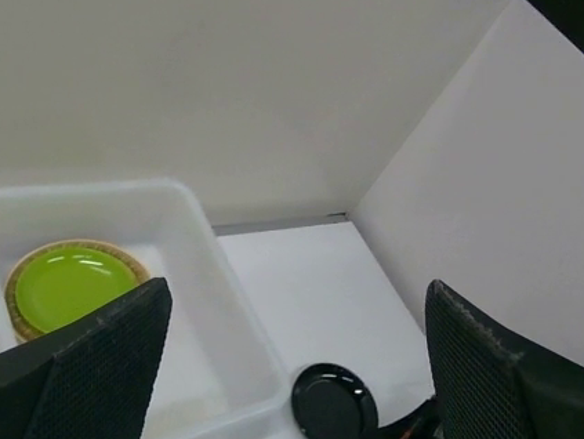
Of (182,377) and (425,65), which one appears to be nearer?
(182,377)

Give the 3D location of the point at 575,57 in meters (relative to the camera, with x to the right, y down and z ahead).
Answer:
(0.428, -0.246, 0.798)

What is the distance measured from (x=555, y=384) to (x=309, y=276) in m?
0.950

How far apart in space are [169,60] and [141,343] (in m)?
0.607

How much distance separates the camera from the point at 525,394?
0.247 ft

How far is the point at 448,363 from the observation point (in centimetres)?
12.0

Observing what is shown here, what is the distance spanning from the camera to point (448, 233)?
1.013m

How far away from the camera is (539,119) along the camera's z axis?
2.796ft

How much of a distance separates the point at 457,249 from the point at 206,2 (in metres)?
0.627

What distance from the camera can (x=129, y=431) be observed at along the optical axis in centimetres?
12.0

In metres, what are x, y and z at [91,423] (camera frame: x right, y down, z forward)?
(-0.037, 0.037, 0.100)

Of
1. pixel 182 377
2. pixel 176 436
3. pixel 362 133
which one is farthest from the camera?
pixel 362 133

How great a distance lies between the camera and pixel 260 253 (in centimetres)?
100.6

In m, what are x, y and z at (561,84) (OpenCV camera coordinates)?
(0.417, -0.208, 0.819)

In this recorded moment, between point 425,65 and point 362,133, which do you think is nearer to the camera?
point 425,65

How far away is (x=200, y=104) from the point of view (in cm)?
75.9

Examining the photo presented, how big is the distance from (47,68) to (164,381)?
1.418 ft

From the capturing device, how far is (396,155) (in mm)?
1100

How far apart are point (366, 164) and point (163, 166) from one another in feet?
1.415

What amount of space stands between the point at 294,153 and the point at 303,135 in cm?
4.2

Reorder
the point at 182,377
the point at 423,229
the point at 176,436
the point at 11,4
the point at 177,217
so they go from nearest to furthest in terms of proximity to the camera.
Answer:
the point at 11,4
the point at 176,436
the point at 182,377
the point at 177,217
the point at 423,229

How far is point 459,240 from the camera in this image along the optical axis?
99.4 centimetres

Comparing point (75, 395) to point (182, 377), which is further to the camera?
point (182, 377)
